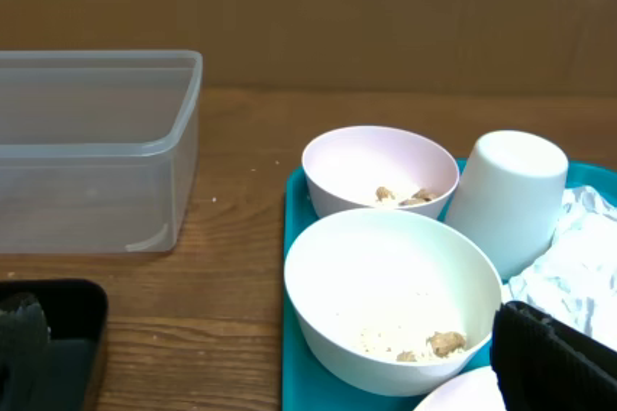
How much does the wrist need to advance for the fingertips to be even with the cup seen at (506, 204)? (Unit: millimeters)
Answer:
around 186 mm
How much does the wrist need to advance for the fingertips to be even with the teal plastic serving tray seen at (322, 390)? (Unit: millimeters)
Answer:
around 100 mm
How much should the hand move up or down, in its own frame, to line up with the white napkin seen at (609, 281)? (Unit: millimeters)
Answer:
118 mm down
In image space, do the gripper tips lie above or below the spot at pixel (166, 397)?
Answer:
above
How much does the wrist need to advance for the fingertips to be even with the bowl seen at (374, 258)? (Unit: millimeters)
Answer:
around 172 mm
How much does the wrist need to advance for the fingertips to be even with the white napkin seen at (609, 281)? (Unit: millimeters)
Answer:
around 145 mm
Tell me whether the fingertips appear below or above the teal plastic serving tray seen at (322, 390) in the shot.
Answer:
above
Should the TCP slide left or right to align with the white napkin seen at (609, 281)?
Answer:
right
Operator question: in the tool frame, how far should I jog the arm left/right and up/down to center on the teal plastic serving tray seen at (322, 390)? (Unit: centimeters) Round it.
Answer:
3 cm to the right, 15 cm down
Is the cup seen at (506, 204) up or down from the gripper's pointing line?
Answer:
down
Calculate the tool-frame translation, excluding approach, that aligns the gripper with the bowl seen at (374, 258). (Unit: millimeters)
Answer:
67 mm to the right, 122 mm down
